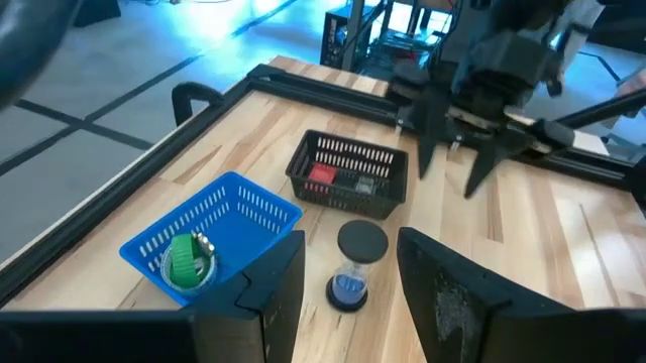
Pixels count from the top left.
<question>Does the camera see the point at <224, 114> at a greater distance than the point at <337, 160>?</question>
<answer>yes</answer>
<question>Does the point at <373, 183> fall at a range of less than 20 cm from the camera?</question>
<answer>no</answer>
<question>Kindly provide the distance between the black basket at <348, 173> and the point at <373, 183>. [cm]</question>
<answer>approx. 4.2 cm</answer>
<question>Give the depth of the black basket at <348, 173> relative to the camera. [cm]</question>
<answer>approx. 50.3 cm</answer>
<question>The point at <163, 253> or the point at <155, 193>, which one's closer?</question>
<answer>the point at <163, 253></answer>
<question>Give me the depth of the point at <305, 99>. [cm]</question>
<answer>approx. 65.4 cm</answer>
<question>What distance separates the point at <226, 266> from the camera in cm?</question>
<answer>approx. 36.7 cm</answer>
